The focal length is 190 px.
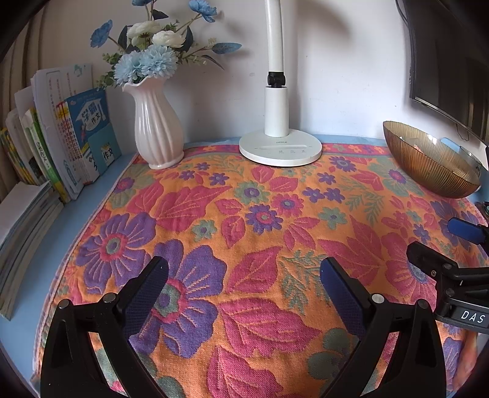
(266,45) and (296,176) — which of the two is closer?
(296,176)

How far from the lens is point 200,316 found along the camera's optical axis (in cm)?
12.5

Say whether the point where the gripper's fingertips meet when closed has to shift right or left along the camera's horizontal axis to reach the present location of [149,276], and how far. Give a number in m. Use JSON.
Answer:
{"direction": "left", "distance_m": 0.043}

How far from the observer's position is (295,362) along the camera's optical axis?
0.302 feet

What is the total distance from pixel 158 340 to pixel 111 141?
49.2cm

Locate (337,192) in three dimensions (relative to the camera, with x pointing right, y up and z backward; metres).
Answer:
(0.129, 0.017, -0.232)

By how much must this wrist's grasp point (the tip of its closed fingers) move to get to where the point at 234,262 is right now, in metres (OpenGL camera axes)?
(-0.007, -0.017, -0.034)

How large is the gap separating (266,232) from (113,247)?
17.4cm

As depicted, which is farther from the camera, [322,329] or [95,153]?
[95,153]

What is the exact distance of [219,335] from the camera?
0.370 feet

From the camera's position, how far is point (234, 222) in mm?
204

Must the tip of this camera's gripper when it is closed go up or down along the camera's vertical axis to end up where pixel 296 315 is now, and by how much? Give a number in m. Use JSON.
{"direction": "down", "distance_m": 0.050}

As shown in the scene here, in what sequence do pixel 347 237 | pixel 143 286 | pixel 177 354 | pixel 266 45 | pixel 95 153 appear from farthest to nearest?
pixel 95 153, pixel 266 45, pixel 347 237, pixel 177 354, pixel 143 286

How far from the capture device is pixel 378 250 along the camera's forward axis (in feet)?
0.508

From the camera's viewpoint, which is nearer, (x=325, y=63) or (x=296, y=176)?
(x=296, y=176)

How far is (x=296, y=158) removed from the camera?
284mm

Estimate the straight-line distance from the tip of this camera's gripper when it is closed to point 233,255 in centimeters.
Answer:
4.3

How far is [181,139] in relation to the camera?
1.044 feet

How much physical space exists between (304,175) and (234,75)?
0.910 ft

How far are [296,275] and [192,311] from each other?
92mm

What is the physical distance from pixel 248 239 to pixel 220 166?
0.154 metres

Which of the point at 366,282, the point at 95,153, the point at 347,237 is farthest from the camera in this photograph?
the point at 95,153

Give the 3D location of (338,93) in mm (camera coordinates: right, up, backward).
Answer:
(238, 275, -366)

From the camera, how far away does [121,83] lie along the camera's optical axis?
20.4cm

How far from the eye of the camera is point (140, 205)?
0.757ft

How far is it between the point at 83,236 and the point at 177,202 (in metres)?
0.149

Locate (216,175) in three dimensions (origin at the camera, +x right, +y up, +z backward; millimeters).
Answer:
(-38, 44, -279)
